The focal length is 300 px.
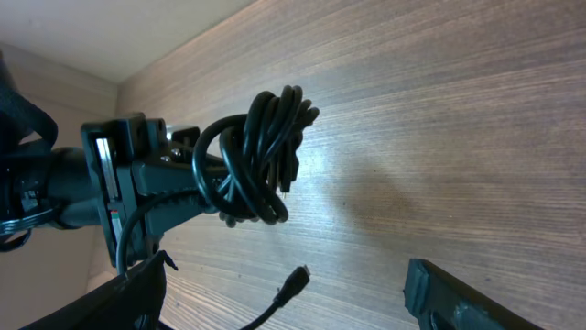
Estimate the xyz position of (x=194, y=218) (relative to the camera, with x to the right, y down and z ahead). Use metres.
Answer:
(-0.174, 0.099, 0.542)

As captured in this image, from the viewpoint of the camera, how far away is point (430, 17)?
0.317 meters

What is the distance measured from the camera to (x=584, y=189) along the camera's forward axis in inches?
8.64

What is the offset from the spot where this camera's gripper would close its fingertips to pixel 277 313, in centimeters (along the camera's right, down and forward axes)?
(-1.5, 15.9, 29.0)

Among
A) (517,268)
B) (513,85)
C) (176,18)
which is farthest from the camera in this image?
(176,18)

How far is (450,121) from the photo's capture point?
0.944ft

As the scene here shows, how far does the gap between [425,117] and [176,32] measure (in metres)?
0.575

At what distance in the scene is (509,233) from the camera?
9.59 inches

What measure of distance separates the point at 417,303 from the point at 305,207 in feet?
0.966

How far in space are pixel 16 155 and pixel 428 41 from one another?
1.227 ft

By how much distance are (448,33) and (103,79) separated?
954 mm

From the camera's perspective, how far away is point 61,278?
80.3 cm

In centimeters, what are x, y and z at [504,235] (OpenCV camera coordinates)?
(17.9, 5.9, 24.5)

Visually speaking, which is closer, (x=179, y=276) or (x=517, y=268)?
(x=517, y=268)

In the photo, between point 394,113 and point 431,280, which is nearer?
point 431,280

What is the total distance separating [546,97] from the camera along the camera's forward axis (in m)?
0.243

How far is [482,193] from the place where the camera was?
0.261 meters

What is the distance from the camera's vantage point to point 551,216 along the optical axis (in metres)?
0.229

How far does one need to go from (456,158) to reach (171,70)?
2.153 ft

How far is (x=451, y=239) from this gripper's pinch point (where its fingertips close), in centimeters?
23.2

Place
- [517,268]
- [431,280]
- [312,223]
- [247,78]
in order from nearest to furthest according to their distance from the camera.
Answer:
[431,280] → [517,268] → [312,223] → [247,78]

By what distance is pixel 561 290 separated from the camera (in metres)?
0.219

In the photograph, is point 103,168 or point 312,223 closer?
point 103,168

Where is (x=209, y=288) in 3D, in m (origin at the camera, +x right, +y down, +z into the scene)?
(-0.132, 0.203, 0.484)

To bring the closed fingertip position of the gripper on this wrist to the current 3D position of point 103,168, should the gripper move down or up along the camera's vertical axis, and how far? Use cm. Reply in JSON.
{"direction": "up", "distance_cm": 3.2}

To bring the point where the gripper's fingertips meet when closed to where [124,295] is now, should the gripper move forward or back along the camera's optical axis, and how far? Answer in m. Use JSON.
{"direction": "back", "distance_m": 0.024}

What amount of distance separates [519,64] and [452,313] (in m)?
0.276
